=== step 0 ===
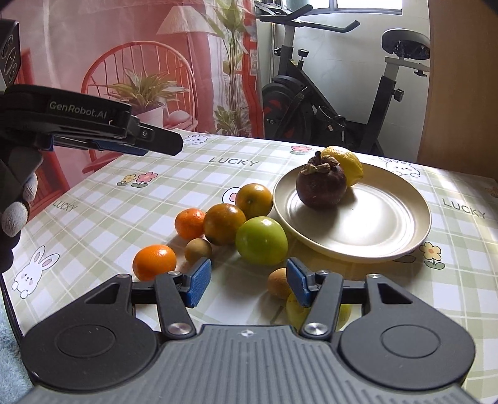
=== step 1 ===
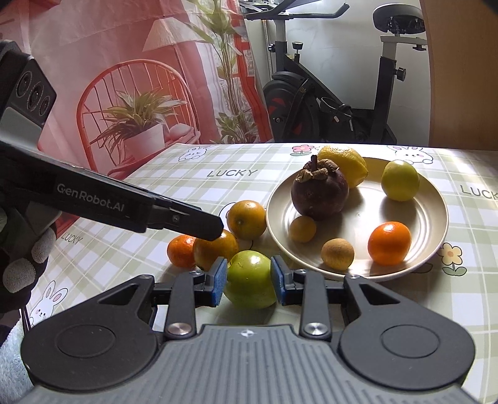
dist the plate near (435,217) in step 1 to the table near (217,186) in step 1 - 30.5 cm
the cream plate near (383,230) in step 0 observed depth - 22.6 cm
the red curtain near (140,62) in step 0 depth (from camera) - 57.6 cm
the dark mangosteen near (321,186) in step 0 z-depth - 23.7 cm
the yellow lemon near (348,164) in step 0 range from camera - 26.9 cm
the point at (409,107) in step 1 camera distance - 87.3 cm
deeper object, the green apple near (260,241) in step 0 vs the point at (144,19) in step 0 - the point at (144,19) in step 0
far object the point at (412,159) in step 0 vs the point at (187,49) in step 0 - the point at (412,159) in step 0
